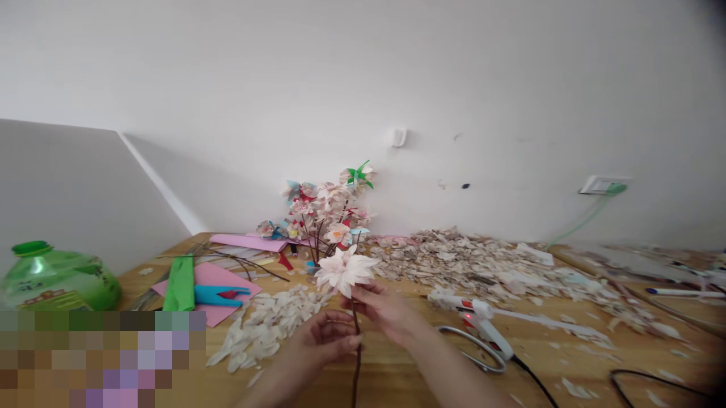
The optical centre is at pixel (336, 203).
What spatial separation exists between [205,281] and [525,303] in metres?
0.70

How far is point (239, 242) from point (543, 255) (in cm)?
95.9

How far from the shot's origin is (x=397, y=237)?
2.078ft

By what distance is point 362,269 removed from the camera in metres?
0.24

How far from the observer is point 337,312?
251mm

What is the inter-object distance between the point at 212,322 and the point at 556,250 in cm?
99.0

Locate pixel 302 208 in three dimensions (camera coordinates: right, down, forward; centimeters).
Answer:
(-9.5, 1.9, 49.9)

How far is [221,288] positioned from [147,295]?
6.22 inches

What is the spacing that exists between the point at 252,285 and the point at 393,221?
466 mm

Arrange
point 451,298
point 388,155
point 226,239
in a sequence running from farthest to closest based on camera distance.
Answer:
point 226,239, point 388,155, point 451,298

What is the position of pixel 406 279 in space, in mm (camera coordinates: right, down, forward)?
(171, 247, 444)

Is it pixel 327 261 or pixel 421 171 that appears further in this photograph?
pixel 421 171

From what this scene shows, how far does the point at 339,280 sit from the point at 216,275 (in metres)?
0.36

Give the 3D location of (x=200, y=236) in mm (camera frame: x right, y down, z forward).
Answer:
(-473, 150, 626)

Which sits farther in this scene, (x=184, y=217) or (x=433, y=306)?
(x=184, y=217)

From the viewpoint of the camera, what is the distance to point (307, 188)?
0.53 metres

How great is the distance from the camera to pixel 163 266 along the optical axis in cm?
45.6

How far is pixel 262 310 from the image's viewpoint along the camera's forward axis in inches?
13.61

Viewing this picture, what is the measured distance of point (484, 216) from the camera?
60.1 cm

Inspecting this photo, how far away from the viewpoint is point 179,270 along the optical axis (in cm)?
43.1

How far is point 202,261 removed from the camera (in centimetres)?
48.2

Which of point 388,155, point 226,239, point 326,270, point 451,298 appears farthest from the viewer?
point 226,239

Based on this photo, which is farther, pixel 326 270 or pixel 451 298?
pixel 451 298
